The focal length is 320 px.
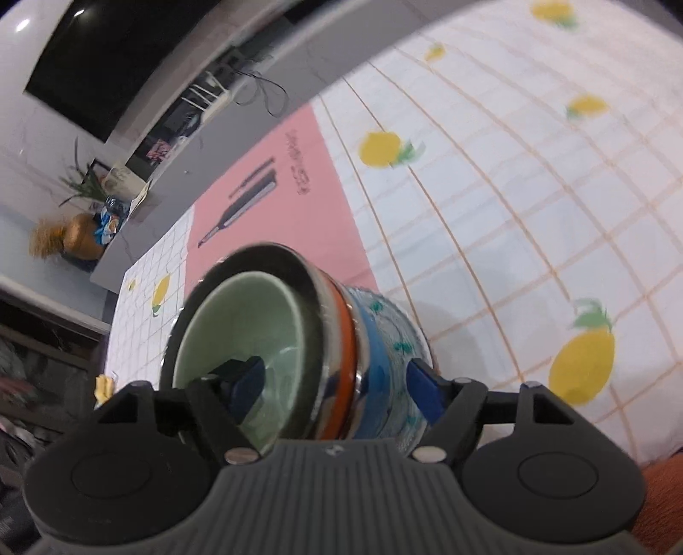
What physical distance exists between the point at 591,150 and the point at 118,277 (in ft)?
8.232

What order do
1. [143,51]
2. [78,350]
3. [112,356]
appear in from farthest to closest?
[78,350], [143,51], [112,356]

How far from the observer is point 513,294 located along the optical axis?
0.181m

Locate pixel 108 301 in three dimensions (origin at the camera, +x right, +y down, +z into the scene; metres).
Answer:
(-1.853, 0.102, 2.126)

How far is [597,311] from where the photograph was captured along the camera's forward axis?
14.2 centimetres

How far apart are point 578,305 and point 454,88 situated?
0.260 metres

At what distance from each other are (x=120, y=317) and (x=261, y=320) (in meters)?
0.689

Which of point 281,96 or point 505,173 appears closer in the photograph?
point 505,173

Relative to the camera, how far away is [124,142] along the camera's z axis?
4.654ft

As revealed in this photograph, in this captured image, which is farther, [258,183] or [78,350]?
[78,350]

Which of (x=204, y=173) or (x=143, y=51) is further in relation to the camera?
(x=204, y=173)

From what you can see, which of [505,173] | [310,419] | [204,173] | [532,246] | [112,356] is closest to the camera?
[310,419]

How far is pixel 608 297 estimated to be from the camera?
14.0 cm

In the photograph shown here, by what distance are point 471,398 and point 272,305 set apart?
88 mm

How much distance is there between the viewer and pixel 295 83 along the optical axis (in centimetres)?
119.8

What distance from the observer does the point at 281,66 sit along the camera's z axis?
112.0 cm

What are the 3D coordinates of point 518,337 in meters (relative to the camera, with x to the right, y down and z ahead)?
(0.110, 0.029, 0.170)

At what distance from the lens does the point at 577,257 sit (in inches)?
6.32

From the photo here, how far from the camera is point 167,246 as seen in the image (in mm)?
576

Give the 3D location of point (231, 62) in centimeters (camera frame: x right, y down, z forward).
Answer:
(-51.7, -111.1, 122.8)

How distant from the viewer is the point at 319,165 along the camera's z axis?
35.7 cm

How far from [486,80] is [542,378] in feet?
0.960

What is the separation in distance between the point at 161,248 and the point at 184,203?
1.171 m
